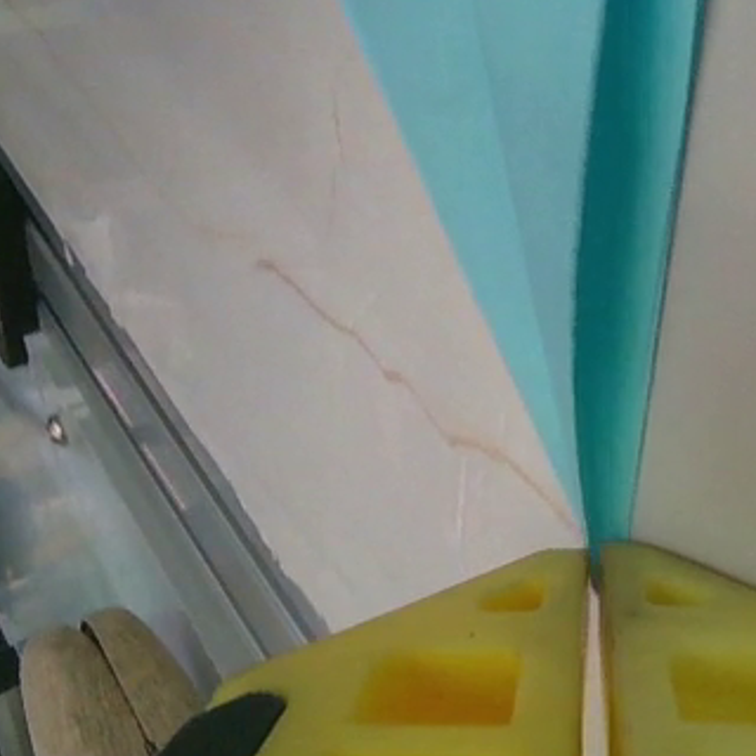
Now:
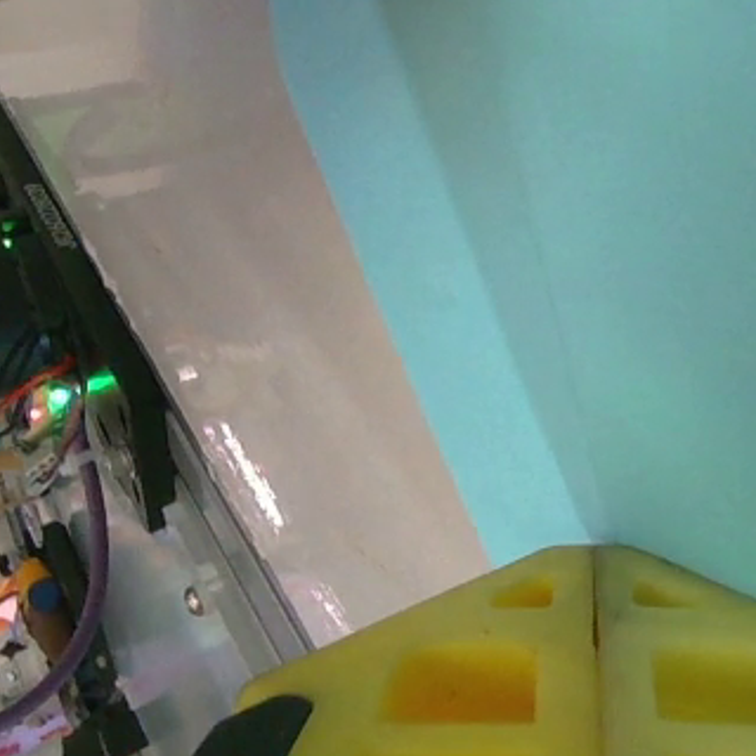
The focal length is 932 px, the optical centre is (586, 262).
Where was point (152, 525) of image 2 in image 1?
[12, 360]
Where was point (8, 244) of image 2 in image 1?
out of view
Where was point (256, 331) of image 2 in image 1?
[103, 23]
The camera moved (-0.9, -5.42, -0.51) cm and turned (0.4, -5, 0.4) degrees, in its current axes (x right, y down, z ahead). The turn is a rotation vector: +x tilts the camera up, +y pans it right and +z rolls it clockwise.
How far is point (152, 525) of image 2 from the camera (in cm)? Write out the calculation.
In image 1: (12, 360)
Lens distortion: small
Corrected for the turn = (12, 360) rotated by (-0.4, 5, -0.4) degrees = (119, 365)
Parallax in y = 365 - 525 = -160 px
Pixels from centre = 365 - 262 = 103 px
Depth = (focal length * move down - pixels from centre * move ahead) / parallax = (932 * (-5.42) - 103 * (-0.51)) / (-160) = (-5051.44 - (-52.53)) / (-160) = -4998.91 / (-160) = 31.2 cm
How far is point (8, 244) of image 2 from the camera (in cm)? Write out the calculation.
In image 1: out of view, so can't triangulate
Depth: about 32.4 cm
